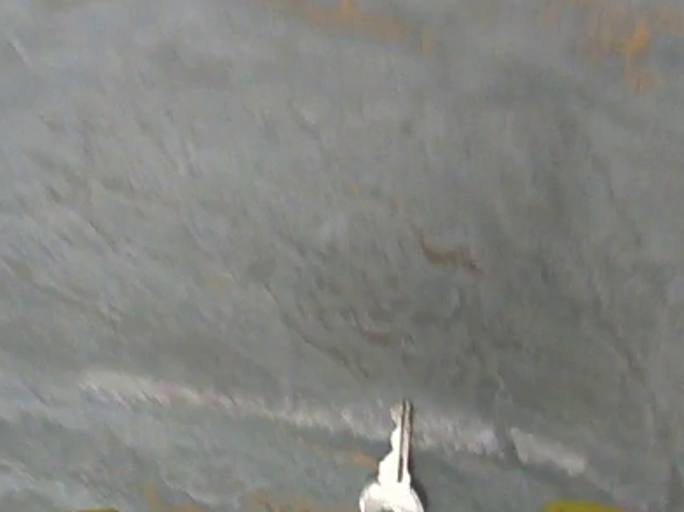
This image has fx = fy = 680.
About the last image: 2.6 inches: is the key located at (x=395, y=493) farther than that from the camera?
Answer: yes
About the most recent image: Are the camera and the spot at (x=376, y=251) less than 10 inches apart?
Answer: yes
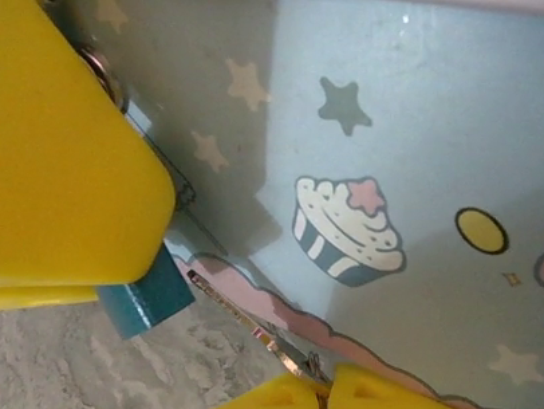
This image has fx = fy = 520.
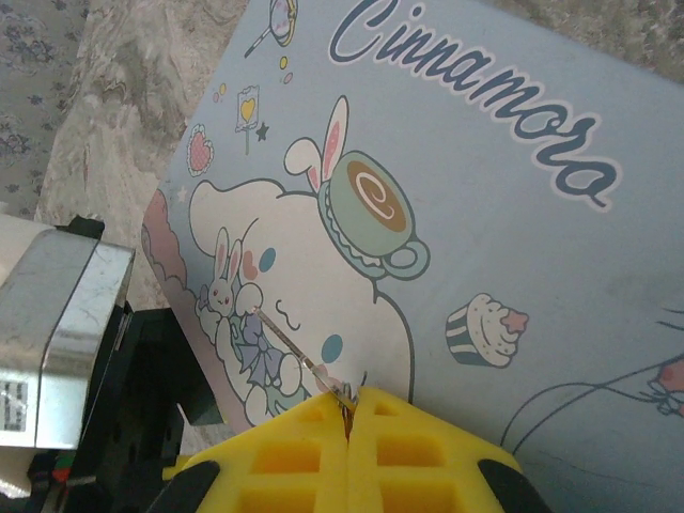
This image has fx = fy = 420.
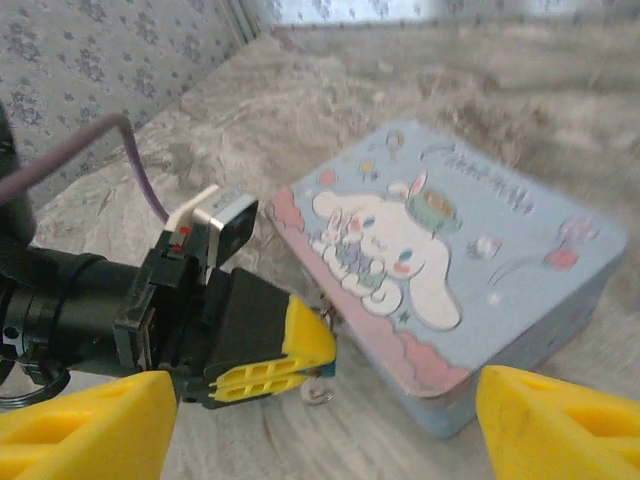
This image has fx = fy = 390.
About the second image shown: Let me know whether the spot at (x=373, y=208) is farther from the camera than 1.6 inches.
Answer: yes
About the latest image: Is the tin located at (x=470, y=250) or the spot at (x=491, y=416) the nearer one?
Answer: spot at (x=491, y=416)
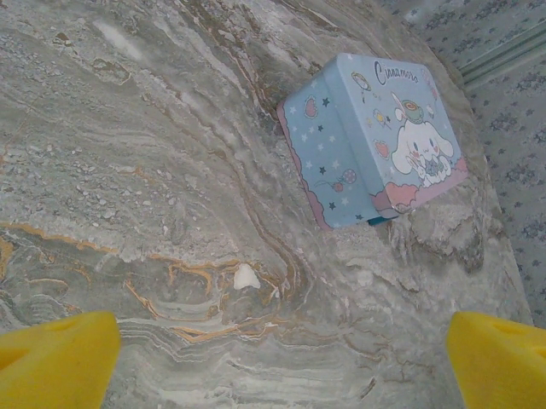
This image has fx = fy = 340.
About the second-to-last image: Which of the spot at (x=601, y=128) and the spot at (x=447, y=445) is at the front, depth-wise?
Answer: spot at (x=447, y=445)
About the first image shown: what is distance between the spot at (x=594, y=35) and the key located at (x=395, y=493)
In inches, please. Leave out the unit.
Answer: 3.8
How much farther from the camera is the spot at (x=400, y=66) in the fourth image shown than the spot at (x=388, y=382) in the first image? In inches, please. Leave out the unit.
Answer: 14.0
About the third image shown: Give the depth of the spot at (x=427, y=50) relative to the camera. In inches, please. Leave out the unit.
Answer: 4.0
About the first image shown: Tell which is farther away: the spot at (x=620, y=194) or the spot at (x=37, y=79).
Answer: spot at (x=37, y=79)
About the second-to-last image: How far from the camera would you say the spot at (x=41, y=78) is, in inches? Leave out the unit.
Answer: 22.1
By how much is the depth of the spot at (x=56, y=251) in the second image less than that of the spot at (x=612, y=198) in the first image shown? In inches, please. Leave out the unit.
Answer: 2.4
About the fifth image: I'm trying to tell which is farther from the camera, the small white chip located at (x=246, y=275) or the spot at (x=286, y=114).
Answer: spot at (x=286, y=114)
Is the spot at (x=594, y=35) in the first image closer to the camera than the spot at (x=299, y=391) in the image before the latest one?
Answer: yes
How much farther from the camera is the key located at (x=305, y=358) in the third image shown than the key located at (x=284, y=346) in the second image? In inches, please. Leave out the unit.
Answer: 0.8
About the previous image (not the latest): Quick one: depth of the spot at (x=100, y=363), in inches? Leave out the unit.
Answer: 7.3
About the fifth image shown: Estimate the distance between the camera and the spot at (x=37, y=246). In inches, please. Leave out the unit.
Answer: 6.3
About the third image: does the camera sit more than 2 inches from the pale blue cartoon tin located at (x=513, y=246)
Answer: yes
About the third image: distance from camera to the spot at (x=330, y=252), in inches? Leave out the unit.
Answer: 4.4
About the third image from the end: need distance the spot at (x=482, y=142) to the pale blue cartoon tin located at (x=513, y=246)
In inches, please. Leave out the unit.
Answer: 0.9
